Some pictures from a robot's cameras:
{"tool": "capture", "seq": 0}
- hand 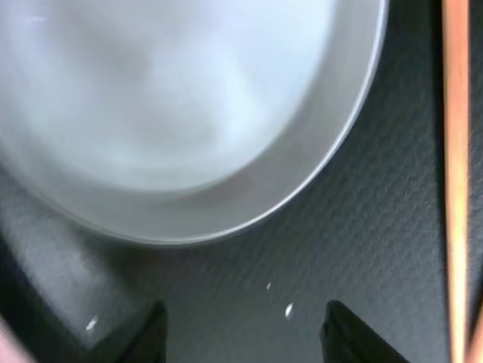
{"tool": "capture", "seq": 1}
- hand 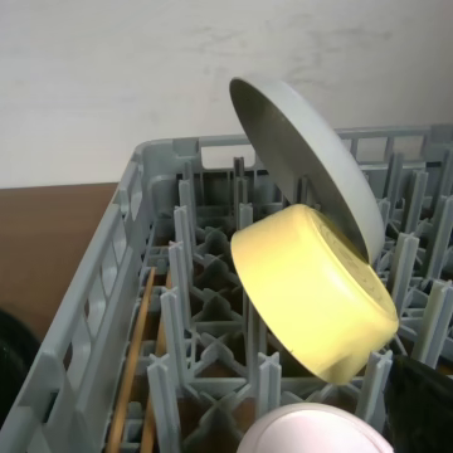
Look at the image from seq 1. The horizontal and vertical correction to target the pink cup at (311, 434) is 4.4 cm to the right and 5.6 cm down.
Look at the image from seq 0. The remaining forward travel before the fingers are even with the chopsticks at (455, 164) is 6.1 cm.
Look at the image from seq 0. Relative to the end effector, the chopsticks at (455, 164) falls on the right.
